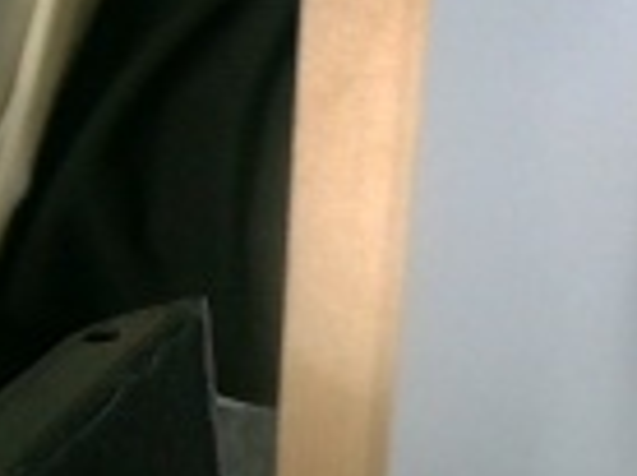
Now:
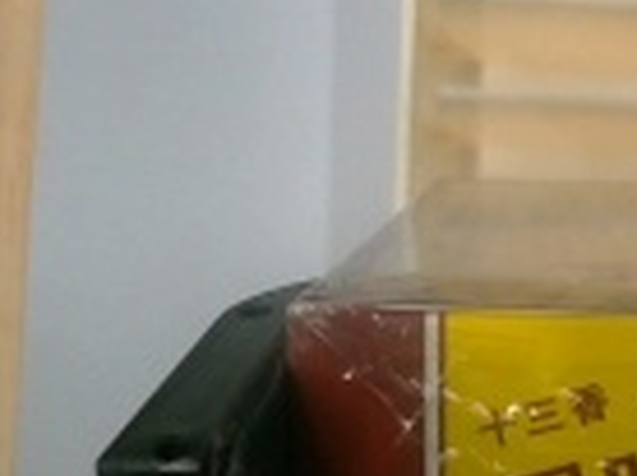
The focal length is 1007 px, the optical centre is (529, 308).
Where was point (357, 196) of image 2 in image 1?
out of view
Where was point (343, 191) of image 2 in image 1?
out of view
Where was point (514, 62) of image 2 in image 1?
out of view
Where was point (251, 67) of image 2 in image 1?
out of view
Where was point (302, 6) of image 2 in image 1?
out of view
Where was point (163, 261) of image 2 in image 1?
out of view
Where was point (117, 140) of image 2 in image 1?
out of view
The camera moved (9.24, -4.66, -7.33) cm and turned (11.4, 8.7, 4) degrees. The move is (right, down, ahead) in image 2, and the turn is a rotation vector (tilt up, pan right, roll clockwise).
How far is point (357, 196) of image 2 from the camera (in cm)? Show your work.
In image 1: out of view, so can't triangulate
Depth by eye ≈ 30.4 cm
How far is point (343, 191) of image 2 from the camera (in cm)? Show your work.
In image 1: out of view, so can't triangulate
Depth by eye ≈ 30.3 cm
